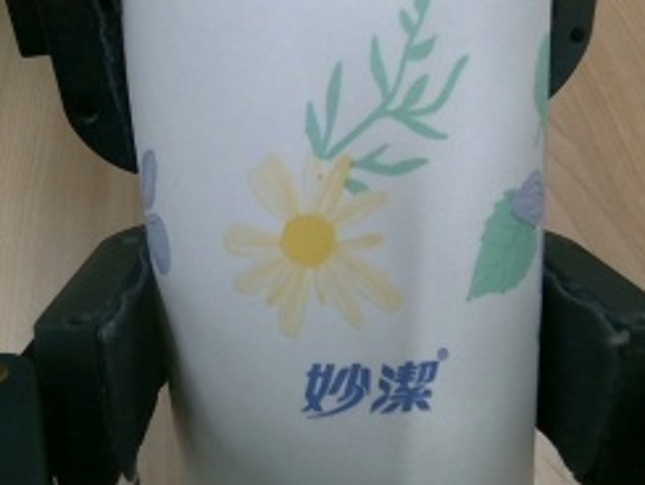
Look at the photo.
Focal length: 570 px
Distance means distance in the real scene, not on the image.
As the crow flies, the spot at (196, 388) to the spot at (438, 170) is 4.1 cm.
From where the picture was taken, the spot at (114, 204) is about 21.3 cm away.
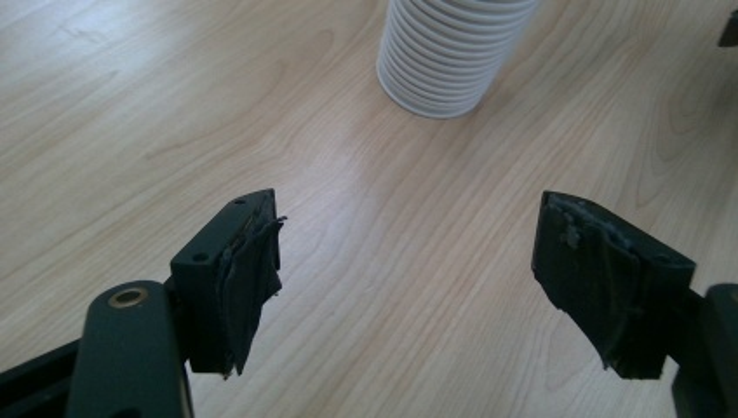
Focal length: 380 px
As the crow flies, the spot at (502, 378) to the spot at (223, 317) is 14.7 cm.
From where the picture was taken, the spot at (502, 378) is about 17.3 cm away.
